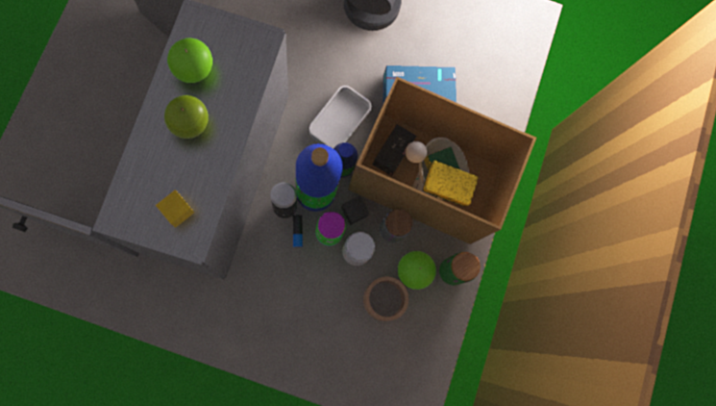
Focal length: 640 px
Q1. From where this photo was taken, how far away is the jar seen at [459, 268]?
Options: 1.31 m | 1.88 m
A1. 1.31 m

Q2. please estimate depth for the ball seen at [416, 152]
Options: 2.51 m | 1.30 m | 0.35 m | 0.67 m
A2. 1.30 m

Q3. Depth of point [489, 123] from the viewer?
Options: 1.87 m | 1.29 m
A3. 1.29 m

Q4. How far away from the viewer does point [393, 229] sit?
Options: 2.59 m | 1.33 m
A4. 1.33 m

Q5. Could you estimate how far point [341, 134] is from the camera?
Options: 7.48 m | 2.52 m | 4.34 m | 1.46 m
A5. 1.46 m

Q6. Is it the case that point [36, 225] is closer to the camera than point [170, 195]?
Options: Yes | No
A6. No

